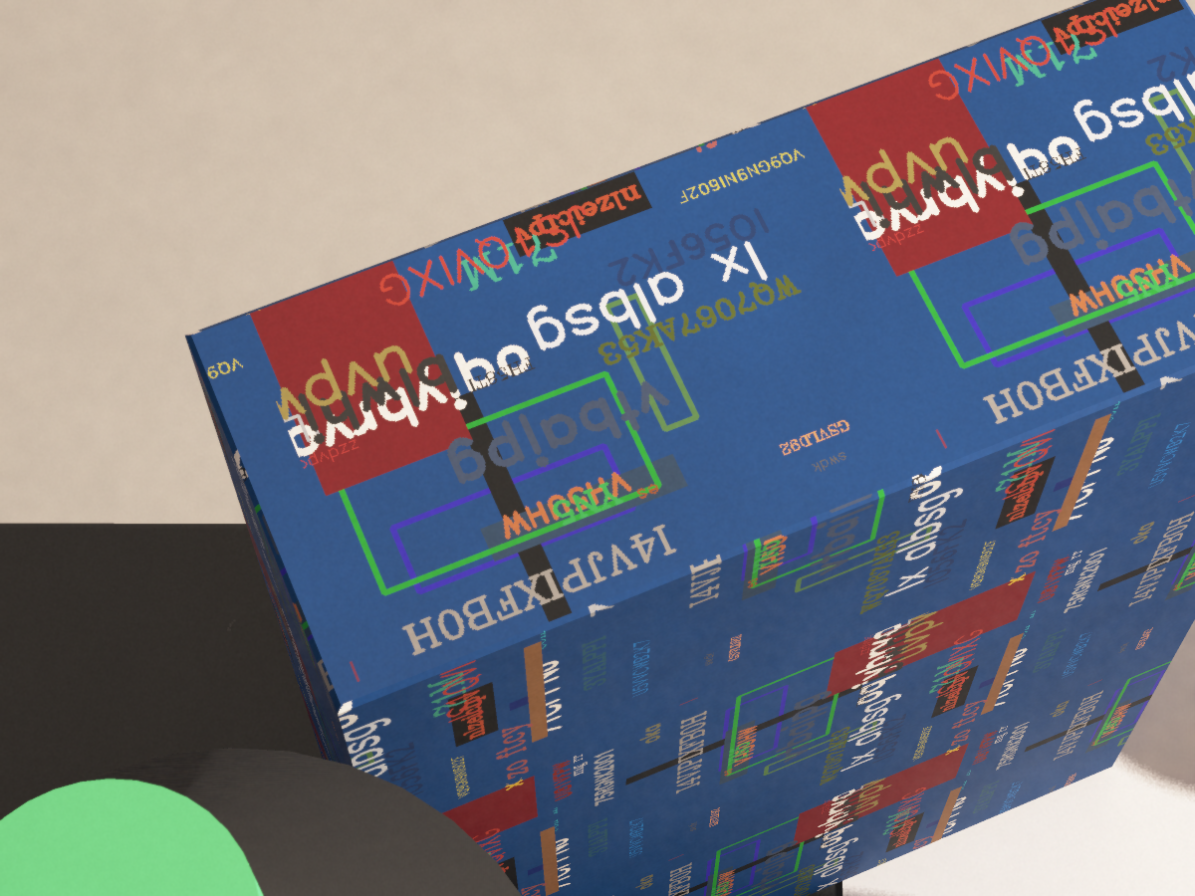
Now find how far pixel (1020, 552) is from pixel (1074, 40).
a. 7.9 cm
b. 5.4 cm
a
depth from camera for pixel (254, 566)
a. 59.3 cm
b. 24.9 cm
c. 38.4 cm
a
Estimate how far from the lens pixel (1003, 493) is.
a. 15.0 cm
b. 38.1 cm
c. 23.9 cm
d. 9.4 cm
b
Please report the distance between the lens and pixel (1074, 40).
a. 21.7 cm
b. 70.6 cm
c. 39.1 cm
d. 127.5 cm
c
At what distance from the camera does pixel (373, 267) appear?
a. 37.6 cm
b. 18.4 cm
a
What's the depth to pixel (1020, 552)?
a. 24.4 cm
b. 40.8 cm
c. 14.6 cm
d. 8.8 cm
b
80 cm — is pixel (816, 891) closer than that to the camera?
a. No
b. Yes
b
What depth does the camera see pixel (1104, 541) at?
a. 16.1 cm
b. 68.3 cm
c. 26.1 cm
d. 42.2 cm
d
